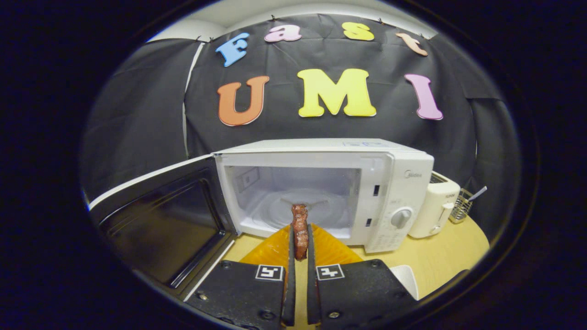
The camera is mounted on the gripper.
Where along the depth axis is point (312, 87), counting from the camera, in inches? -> Estimated at 24.1 inches.
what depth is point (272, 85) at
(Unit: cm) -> Maybe 63.3 centimeters.
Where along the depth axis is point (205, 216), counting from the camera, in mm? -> Looks like 246 millimeters.
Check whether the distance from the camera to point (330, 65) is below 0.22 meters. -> No.
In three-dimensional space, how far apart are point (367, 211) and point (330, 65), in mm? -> About 751 millimeters.
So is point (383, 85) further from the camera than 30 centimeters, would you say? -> Yes.
